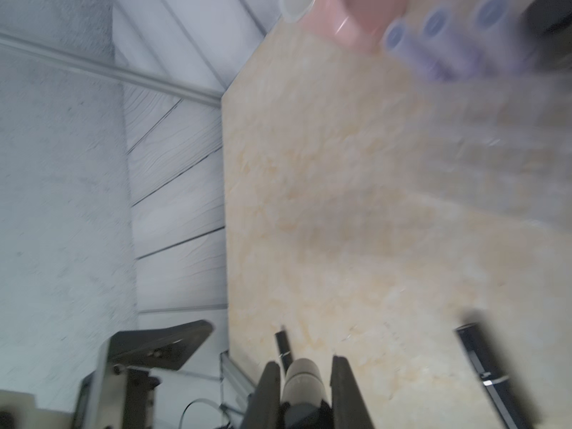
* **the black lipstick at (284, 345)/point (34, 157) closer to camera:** The black lipstick at (284, 345)
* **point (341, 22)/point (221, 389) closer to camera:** Point (341, 22)
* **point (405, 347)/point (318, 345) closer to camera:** Point (405, 347)
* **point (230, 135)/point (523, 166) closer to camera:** Point (523, 166)
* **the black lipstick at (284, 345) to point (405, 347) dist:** 23.7 centimeters
